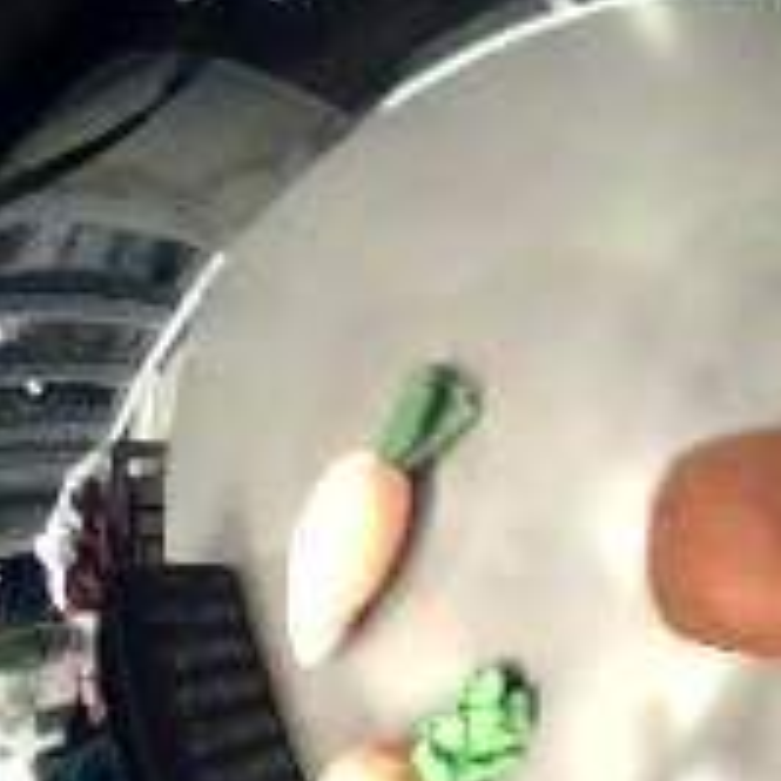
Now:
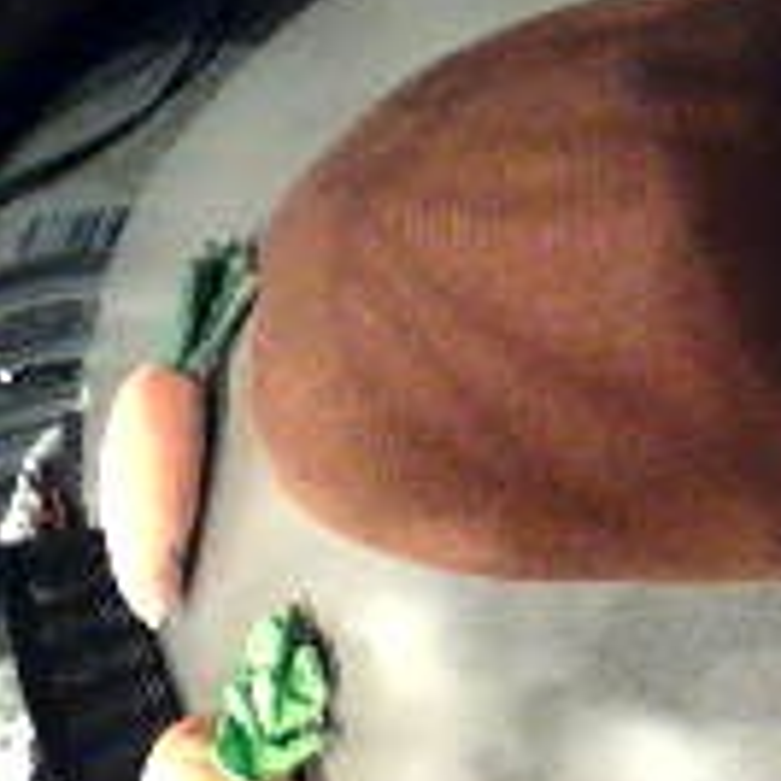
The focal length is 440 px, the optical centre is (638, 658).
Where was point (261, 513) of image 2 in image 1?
[474, 591]
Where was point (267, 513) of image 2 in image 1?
[482, 592]
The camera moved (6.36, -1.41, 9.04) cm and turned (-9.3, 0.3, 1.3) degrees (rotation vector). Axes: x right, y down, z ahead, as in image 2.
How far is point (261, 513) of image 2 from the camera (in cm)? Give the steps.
In image 1: (474, 591)
Lens distortion: too large to triangulate
Depth ~ 14.7 cm
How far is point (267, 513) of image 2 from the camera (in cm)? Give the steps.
In image 1: (482, 592)
Lens distortion: too large to triangulate
Depth ~ 14.5 cm
